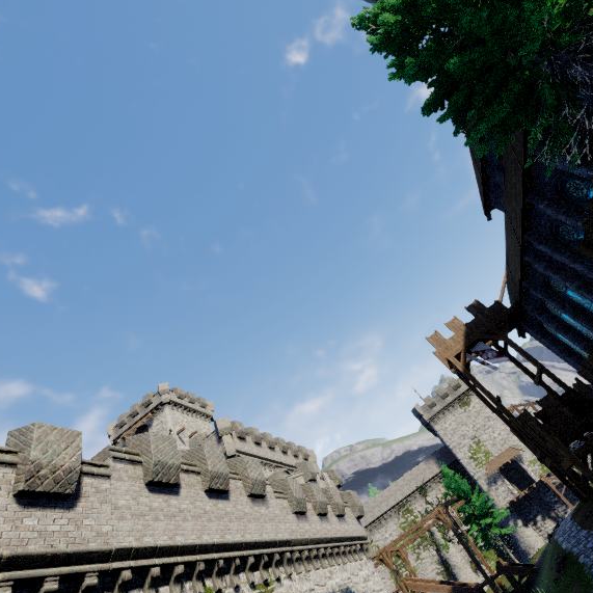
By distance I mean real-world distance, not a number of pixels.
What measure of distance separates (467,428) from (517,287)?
36.5m

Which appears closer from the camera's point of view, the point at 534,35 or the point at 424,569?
the point at 534,35

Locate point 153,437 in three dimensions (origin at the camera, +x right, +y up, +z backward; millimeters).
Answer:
(-5372, -5319, -12543)

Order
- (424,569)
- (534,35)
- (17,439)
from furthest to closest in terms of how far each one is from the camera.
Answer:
(424,569), (17,439), (534,35)

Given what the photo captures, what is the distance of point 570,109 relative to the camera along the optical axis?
28.1ft

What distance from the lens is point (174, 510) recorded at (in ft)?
38.7

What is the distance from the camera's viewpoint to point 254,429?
3812 cm

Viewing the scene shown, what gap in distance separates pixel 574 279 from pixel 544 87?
45.9ft

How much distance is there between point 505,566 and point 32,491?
32652 millimetres

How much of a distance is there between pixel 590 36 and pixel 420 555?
6155 cm

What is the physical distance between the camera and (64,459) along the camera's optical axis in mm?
9244

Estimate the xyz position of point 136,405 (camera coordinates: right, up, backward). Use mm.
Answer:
(-23578, -16163, -49394)

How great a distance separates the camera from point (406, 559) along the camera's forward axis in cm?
3188

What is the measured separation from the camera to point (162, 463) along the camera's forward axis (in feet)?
39.7

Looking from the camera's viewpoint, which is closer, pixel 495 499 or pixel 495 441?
pixel 495 499

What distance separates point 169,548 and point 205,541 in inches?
65.6

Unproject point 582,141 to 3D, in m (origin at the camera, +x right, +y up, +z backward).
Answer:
(10.96, 5.92, -12.59)

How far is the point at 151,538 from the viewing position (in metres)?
10.3

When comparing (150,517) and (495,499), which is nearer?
(150,517)

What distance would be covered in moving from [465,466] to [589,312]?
39596 mm

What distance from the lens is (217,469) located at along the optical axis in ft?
47.3

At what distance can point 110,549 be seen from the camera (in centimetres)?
911

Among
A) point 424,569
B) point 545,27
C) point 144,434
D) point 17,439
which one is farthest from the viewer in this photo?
point 424,569
